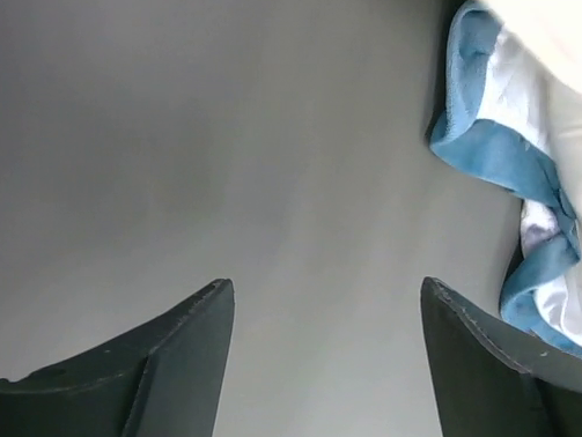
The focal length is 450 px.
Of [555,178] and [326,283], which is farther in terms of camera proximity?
[555,178]

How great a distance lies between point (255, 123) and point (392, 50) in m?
0.091

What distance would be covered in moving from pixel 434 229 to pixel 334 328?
93 mm

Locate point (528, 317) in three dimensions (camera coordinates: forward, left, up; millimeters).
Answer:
(350, -192, -80)

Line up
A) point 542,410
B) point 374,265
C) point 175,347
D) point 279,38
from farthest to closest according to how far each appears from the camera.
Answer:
point 374,265
point 279,38
point 175,347
point 542,410

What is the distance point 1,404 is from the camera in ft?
0.155

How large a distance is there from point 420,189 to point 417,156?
20 mm

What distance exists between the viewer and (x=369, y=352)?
0.268m

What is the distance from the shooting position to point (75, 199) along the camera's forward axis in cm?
16.0

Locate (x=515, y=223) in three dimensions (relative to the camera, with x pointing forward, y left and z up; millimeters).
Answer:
(342, -176, -4)

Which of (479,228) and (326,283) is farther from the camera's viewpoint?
(479,228)

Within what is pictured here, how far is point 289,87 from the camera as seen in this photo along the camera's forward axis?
201mm

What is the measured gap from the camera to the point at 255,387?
0.222 meters

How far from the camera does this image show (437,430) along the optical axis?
33.6 centimetres

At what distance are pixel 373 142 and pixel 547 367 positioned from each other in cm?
17.5

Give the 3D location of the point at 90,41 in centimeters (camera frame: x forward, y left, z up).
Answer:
(15.4, 6.6, 5.9)

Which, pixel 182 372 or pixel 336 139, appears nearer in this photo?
pixel 182 372

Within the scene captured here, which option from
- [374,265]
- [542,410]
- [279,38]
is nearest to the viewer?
[542,410]

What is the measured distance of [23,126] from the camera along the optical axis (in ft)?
0.485

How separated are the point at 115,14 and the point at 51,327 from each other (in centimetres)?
11.1

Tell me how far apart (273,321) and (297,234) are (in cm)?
4.5

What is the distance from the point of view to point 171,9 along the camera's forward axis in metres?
0.167

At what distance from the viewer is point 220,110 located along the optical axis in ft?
0.604
